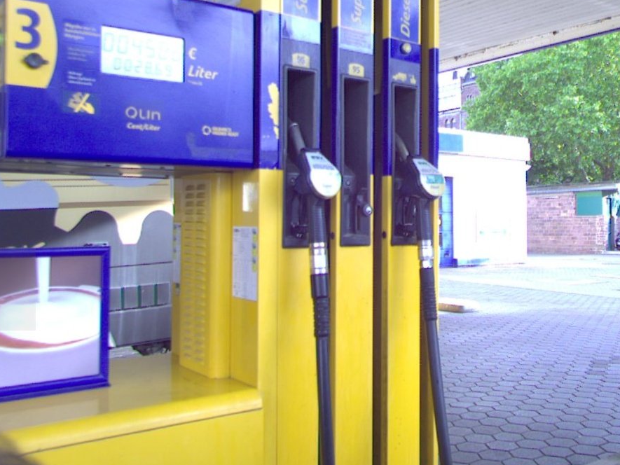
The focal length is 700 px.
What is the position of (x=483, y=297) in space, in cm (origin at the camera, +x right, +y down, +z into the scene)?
(340, 123, 1338)

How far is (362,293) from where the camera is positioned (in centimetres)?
1046

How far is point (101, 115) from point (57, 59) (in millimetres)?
180

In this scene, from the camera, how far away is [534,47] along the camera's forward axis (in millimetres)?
12422

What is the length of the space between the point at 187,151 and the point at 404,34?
712mm

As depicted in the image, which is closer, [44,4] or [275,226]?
[44,4]

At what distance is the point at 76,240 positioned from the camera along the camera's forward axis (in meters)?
5.22

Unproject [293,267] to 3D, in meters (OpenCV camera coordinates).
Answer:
(-0.43, 1.00, 21.05)

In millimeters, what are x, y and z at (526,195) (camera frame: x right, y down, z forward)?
(8003, -1284, 24883)

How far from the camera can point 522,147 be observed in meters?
24.7

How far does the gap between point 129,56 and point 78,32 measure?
0.22 meters

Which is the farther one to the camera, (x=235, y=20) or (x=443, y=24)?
(x=443, y=24)

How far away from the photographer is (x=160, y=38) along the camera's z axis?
1573mm

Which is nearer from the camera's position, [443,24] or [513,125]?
[443,24]

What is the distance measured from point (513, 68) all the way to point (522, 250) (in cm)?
1555

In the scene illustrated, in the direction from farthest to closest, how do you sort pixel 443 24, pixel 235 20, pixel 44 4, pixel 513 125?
pixel 513 125 → pixel 443 24 → pixel 235 20 → pixel 44 4

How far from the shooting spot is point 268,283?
17.7m

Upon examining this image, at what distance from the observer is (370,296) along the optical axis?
10422 mm

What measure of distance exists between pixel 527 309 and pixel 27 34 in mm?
10773

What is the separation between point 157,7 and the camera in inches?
60.5

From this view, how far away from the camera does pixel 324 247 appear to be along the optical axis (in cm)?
2019

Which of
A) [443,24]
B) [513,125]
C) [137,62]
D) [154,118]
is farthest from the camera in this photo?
[513,125]

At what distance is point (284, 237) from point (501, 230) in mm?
7952
